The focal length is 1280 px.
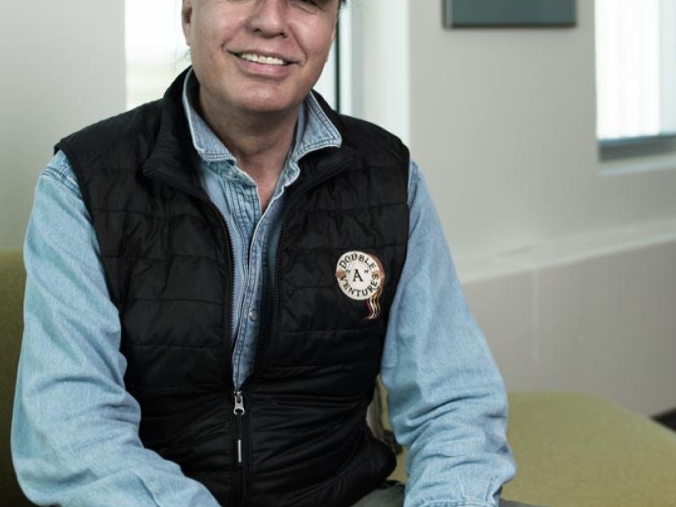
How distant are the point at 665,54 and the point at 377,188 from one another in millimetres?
2803

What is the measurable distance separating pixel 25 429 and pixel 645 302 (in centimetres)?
242

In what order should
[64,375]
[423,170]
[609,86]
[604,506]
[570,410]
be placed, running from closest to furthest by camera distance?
[64,375] → [604,506] → [570,410] → [423,170] → [609,86]

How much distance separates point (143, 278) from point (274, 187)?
237 millimetres

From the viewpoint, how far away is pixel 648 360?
365 centimetres

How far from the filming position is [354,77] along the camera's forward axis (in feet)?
10.4

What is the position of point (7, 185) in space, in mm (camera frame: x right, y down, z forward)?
(-594, -122, 2331)

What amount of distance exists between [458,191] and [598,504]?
126cm

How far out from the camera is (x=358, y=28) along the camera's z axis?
124 inches

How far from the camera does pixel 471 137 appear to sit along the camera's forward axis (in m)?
3.26

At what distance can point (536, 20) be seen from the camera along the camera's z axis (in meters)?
3.39

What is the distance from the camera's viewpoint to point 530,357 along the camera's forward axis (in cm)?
326

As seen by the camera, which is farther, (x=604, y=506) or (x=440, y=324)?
(x=604, y=506)

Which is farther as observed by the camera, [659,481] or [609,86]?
[609,86]

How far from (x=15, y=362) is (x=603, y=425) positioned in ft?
3.83

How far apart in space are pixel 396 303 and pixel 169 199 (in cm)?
35

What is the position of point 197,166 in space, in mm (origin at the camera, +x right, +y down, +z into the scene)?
(-184, -115, 1688)

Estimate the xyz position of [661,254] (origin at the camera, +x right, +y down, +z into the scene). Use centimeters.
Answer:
(94, 0, 366)

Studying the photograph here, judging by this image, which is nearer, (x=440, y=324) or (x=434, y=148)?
(x=440, y=324)

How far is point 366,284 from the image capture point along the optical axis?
1.70 metres

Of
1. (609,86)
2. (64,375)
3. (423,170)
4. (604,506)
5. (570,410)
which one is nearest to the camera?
(64,375)

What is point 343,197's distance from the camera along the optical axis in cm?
173

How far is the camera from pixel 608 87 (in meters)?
3.99
